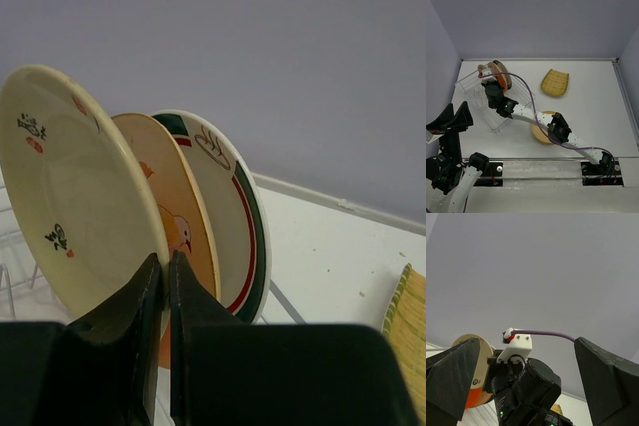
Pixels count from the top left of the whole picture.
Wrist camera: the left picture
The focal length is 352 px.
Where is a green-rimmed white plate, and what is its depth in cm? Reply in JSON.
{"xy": [218, 191], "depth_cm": 26.2}
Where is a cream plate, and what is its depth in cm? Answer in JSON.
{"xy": [63, 177], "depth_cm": 20.3}
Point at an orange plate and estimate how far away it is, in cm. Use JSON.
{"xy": [178, 213], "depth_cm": 24.5}
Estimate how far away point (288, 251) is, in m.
0.46
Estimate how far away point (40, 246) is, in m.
0.24
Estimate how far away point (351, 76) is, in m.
0.42
